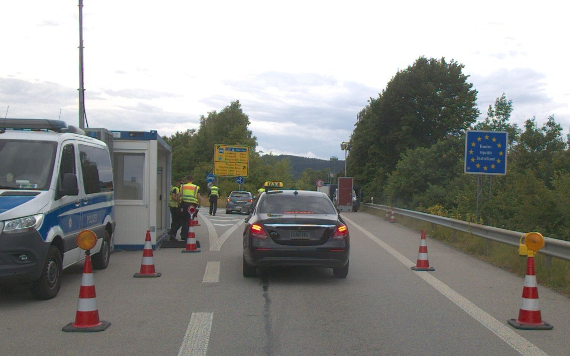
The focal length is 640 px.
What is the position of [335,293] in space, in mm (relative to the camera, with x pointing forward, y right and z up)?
(9518, 770, -1658)

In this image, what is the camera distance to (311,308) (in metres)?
8.16

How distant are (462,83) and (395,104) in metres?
5.86

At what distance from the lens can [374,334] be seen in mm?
6710

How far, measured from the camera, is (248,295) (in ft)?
30.3

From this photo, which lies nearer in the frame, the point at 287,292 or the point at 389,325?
the point at 389,325

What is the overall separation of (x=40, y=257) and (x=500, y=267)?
9.06 metres

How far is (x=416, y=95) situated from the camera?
1977 inches

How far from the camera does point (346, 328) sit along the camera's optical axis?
23.0 feet

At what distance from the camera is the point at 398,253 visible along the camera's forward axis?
50.8 ft

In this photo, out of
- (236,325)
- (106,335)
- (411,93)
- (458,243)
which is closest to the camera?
(106,335)

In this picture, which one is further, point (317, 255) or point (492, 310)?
point (317, 255)

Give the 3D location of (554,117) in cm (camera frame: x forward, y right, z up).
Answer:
(2274, 983, 210)

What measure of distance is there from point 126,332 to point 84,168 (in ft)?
12.8

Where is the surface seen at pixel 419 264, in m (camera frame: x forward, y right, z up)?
(12.54, 2.69, -1.65)

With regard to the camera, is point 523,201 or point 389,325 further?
point 523,201

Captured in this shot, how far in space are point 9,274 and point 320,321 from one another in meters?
3.77

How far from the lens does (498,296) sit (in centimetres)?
927

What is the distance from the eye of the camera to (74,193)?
9.06 m

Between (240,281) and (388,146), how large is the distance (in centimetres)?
4228

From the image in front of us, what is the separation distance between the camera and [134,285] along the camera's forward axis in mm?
10641

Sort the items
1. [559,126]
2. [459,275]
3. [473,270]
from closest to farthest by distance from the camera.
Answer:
[459,275] < [473,270] < [559,126]

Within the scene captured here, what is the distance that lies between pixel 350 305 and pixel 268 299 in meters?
1.29
